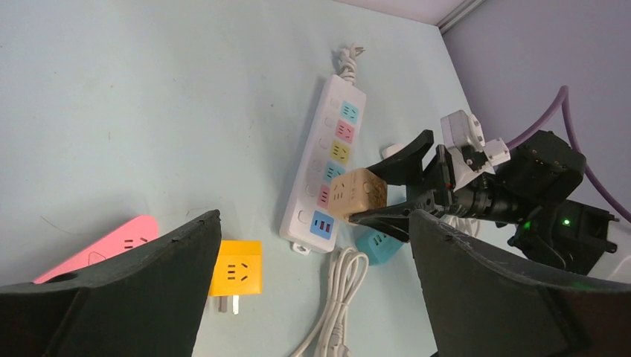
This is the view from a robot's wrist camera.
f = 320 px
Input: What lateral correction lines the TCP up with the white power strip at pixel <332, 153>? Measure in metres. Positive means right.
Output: 0.025
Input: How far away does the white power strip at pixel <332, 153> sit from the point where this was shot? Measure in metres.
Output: 0.504
